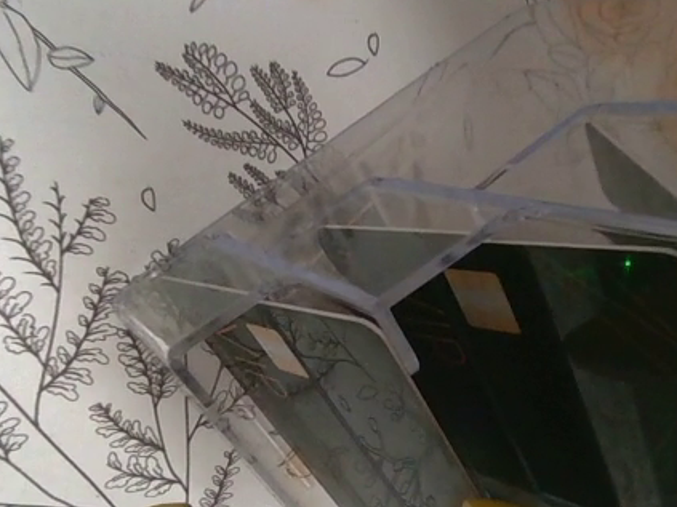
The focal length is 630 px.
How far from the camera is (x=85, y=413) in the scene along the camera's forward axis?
11.6 cm

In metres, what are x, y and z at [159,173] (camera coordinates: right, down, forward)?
(-0.031, -0.014, 0.109)

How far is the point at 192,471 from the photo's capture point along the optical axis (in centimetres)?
12.9

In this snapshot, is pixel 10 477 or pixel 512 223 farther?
pixel 10 477

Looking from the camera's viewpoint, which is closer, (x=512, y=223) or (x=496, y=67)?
(x=512, y=223)

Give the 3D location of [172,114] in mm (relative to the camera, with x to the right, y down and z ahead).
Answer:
(-28, -24, 107)

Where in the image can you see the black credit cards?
(525, 389)

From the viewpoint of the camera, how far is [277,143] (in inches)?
4.60

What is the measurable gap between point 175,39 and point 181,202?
0.027 m

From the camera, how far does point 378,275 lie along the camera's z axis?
7.7cm

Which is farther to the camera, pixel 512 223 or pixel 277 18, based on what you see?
pixel 277 18

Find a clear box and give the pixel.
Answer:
(285,287)

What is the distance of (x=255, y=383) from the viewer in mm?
122

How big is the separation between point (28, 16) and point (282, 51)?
0.041 m

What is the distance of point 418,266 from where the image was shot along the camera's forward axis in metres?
0.075

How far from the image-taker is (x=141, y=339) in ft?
0.367

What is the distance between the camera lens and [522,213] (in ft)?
0.241

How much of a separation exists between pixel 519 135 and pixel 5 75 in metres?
0.077
